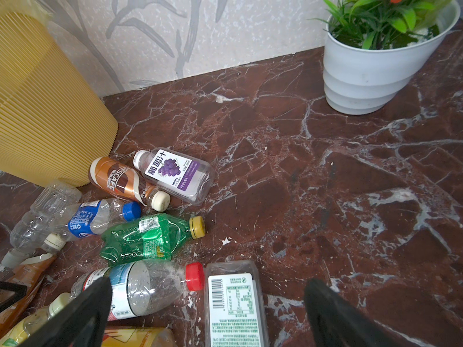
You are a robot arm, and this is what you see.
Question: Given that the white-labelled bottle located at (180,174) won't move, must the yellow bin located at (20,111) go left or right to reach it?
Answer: Right.

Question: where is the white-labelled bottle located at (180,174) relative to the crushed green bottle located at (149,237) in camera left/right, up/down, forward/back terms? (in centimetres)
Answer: Right by 4.3 cm, up by 9.0 cm and forward by 3.0 cm.

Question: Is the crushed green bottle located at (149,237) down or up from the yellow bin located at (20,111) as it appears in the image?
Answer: Down.

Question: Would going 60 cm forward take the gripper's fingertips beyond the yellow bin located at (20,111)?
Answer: Yes.

